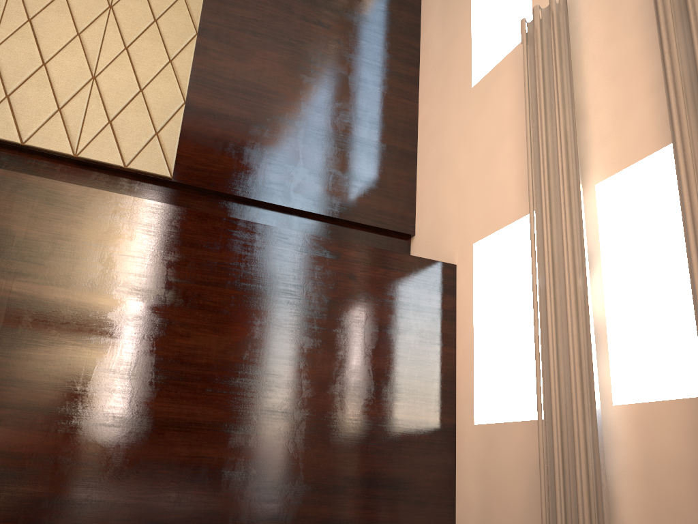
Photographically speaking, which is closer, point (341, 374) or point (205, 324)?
point (205, 324)

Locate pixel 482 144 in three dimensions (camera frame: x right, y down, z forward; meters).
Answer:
(0.89, -0.78, 4.02)

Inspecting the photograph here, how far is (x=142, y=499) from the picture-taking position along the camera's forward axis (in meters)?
2.92

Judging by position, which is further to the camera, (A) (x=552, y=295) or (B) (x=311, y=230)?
(B) (x=311, y=230)

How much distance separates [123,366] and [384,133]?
2779 mm

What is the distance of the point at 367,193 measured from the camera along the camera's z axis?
15.2 ft

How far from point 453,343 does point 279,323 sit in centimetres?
116

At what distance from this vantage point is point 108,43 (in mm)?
4126

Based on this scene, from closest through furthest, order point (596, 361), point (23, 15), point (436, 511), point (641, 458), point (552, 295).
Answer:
point (641, 458), point (596, 361), point (552, 295), point (436, 511), point (23, 15)

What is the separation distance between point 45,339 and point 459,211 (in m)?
2.64

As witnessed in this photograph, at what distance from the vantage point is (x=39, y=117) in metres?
3.80

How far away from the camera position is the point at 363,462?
3412 millimetres

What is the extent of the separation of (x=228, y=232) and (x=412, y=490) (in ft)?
5.99

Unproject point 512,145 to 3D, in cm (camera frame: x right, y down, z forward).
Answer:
(100, -71, 369)

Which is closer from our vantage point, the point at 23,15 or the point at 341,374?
the point at 341,374

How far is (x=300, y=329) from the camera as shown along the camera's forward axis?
3487 millimetres

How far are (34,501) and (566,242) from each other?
276 cm

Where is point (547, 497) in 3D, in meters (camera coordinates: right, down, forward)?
(0.92, 1.09, 2.79)

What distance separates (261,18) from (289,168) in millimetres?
1274

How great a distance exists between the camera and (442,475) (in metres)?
3.58

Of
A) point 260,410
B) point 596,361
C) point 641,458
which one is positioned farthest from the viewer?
point 260,410

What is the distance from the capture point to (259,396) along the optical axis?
3287 mm

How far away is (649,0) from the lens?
2857 millimetres
